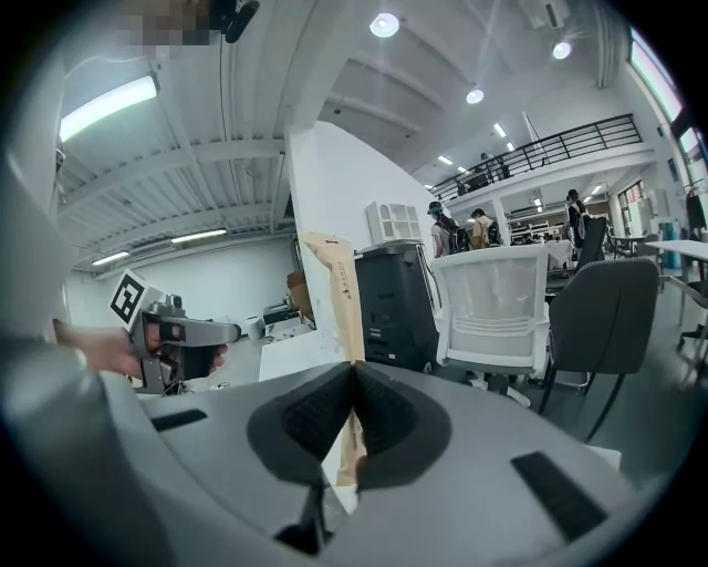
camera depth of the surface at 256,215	120.6 in
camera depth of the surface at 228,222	120.1 in
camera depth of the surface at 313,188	49.0 in
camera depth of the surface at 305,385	2.8 in
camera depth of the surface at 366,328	50.6 in
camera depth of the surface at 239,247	152.3 in
